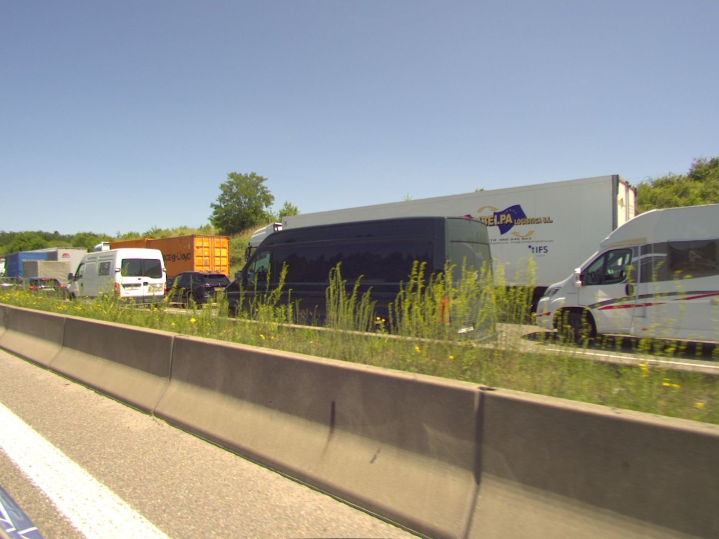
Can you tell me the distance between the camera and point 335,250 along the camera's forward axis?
8423mm

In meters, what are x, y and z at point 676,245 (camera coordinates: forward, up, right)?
(8.34, 0.44, 5.78)

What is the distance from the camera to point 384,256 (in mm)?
7831

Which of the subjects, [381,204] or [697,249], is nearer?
[697,249]

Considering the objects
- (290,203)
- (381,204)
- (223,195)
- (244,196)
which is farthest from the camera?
(223,195)

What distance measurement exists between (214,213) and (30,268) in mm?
22994

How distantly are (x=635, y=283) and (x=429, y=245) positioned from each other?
4.56 meters

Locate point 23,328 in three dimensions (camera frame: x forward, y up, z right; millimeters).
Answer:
(8370, -1089, -6406)

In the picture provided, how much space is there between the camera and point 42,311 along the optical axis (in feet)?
27.5

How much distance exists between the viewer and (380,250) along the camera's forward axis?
306 inches

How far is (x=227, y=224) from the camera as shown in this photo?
177 feet

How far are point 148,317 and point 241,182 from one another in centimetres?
4711

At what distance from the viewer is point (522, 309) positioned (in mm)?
3660

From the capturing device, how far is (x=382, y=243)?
7841 mm

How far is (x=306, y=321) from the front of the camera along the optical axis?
347 inches

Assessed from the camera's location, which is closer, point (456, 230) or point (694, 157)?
point (456, 230)

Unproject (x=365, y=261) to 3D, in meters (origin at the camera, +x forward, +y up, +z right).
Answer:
(7.94, 0.14, 0.11)

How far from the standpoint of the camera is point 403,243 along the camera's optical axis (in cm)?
753

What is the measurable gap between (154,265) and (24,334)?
30.2 ft

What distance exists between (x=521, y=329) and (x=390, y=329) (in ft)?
15.1

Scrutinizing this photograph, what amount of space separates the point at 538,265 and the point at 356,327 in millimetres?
4812

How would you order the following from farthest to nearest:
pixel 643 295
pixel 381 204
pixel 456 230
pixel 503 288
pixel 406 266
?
1. pixel 381 204
2. pixel 643 295
3. pixel 406 266
4. pixel 456 230
5. pixel 503 288

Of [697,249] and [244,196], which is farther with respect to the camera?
[244,196]
